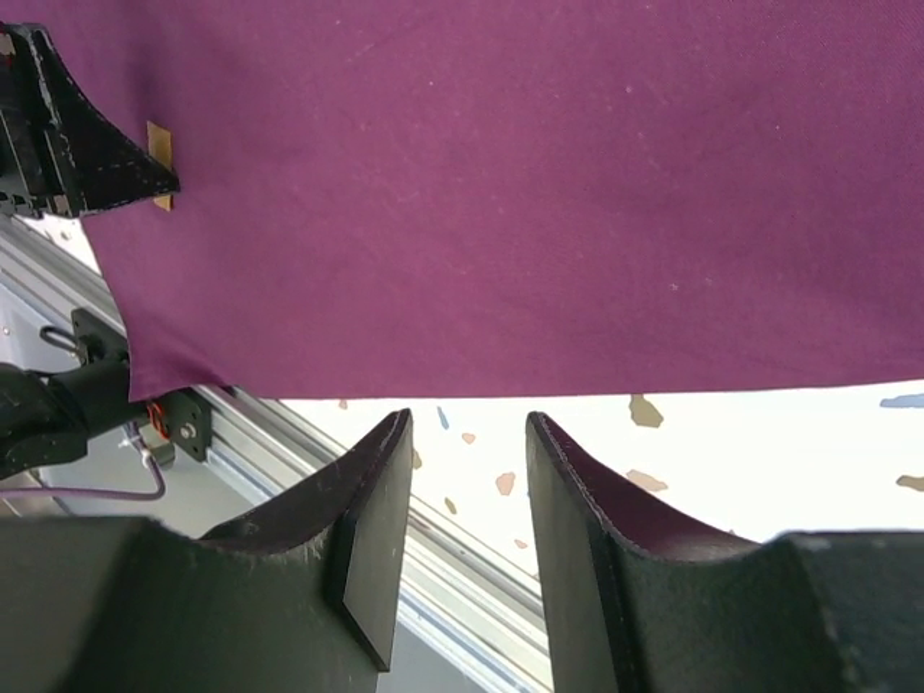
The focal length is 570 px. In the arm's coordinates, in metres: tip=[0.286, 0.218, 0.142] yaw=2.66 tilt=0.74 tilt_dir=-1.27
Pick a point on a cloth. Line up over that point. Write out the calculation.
Cloth: pixel (443, 198)
Going straight down, the gripper lands at: (626, 306)
Offset right in the picture ≈ -0.096 m
Offset up in the picture ≈ 0.040 m
Picture right, in the arm's axes = (cos(yaw), sin(yaw)) = (cos(2.66), sin(2.66)) = (-0.886, 0.463)
Picture up, in the arm's axes = (-sin(yaw), cos(yaw)) = (-0.463, -0.886)
Move = offset right * picture right + offset up * picture up = -0.096 * (-0.886, 0.463) + 0.040 * (-0.463, -0.886) = (0.067, -0.080) m
New position = tip + move = (0.286, 0.218) + (0.067, -0.080) = (0.353, 0.138) m
Length of the move = sqrt(0.067^2 + (-0.080)^2) = 0.104 m
Lined up before the move (within 0.02 m)? 0.104 >= 0.02, so no
